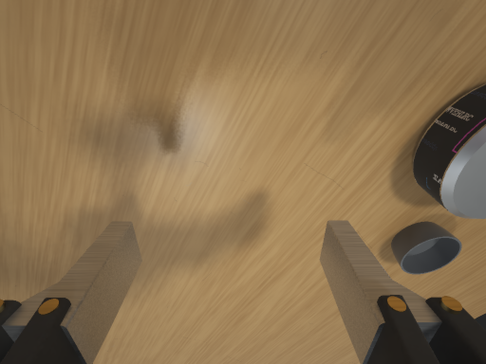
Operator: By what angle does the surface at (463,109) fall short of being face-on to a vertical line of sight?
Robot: 90 degrees
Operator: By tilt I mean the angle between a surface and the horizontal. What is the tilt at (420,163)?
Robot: 90 degrees
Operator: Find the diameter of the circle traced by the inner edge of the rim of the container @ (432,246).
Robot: 46 millimeters
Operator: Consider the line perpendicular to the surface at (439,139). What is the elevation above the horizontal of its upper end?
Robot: 0 degrees
